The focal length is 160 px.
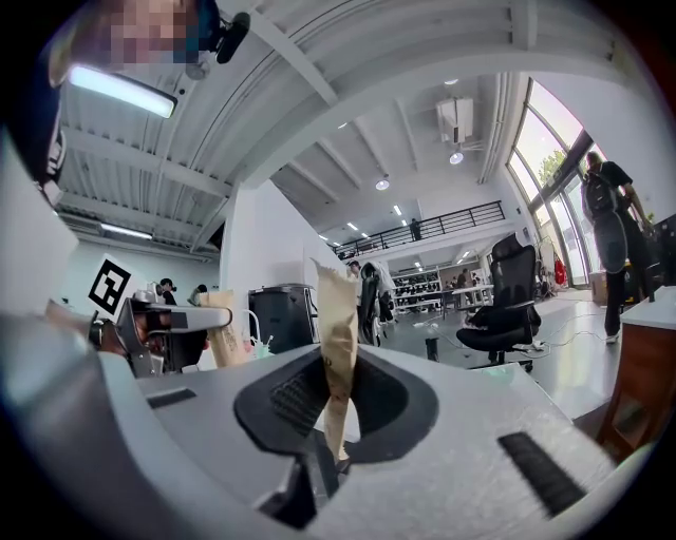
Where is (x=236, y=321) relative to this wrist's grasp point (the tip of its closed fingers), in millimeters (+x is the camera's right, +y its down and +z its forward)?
(-132, 21, 79)

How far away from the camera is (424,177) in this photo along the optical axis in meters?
5.499

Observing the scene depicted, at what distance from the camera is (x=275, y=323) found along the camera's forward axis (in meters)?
1.409

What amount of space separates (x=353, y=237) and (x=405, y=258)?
12.234ft

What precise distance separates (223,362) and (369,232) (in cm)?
888.8

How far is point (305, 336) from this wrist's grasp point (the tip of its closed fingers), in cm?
160.8

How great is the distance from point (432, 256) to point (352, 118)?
597.7cm

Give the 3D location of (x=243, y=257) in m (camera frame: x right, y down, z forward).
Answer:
(-1.055, -0.092, 1.585)

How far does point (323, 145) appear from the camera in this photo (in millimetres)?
4622

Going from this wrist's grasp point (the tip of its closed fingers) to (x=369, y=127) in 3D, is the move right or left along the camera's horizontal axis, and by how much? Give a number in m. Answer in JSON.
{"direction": "right", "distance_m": 0.924}

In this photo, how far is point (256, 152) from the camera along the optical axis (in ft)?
5.072

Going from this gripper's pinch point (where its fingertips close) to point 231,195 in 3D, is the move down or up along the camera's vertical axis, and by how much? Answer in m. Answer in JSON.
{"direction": "up", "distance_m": 1.000}

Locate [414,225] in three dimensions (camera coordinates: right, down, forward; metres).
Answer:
(2.986, -1.649, 5.921)

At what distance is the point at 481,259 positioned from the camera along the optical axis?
515.2 cm

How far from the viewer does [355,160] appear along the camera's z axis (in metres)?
5.555

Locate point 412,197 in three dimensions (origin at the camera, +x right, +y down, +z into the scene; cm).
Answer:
(300.4, -284.7, 596.3)

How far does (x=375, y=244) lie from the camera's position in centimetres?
686.6

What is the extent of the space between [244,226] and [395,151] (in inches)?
229.85

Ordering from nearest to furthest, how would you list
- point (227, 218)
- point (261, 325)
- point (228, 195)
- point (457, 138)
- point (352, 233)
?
point (261, 325), point (227, 218), point (228, 195), point (457, 138), point (352, 233)

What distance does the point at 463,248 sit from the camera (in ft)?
16.734

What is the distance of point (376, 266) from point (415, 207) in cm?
661.5

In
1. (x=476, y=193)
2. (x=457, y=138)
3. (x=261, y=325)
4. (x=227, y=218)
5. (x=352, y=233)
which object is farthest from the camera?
(x=352, y=233)

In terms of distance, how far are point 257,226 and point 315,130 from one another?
83.54 inches

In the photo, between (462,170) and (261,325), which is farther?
(462,170)

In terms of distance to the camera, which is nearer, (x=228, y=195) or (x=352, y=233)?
(x=228, y=195)

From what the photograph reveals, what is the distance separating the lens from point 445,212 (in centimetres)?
530.7

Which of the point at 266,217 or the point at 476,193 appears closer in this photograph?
the point at 266,217
